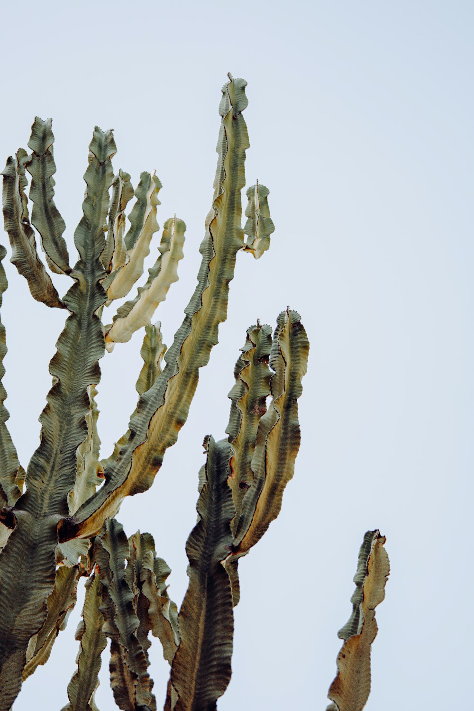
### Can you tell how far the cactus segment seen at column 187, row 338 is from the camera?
Estimated at 222.3 centimeters.

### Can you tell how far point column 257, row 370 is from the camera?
Estimated at 237.1 centimeters.

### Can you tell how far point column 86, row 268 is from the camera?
Estimated at 231.2 centimeters.

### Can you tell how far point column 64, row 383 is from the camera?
Estimated at 219.3 centimeters.

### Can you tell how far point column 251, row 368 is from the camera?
Estimated at 236.2 centimeters.

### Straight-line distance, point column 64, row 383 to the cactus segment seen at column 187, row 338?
It's about 25.7 centimeters.

